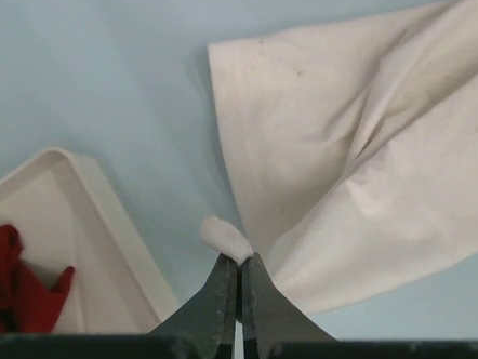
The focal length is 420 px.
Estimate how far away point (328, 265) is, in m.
0.286
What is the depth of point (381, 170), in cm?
27.5
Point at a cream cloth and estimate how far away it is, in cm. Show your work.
Location: (382, 158)
Edges: (394, 12), (455, 262)
Size in pixels = √((455 - 394)² + (262 - 12)²) = 257 px
Actual size ≈ 17.8 cm
Distance = focal length · actual size / size in pixels = 420 · 17.8 / 257 = 29.1 cm
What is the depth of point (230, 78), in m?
0.296
